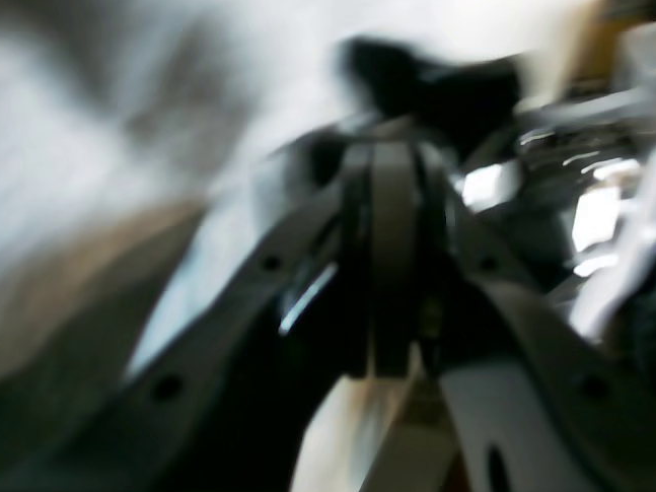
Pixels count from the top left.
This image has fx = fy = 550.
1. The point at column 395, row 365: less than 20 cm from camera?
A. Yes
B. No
A.
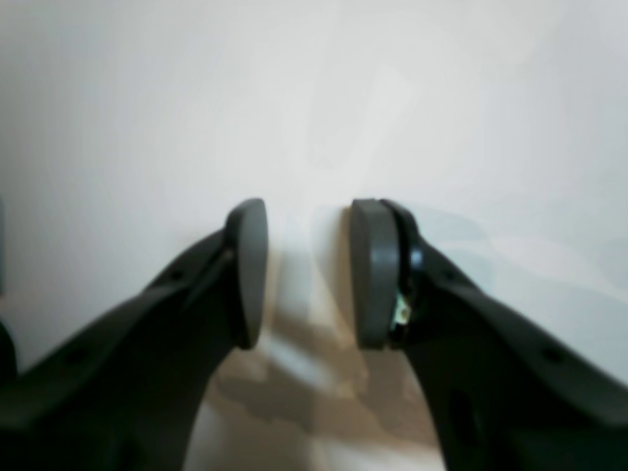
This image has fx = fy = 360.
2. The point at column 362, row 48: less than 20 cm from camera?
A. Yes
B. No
A.
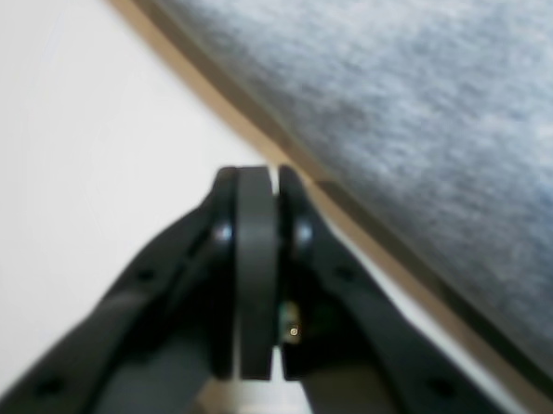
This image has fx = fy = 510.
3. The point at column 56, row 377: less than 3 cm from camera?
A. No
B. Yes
A.
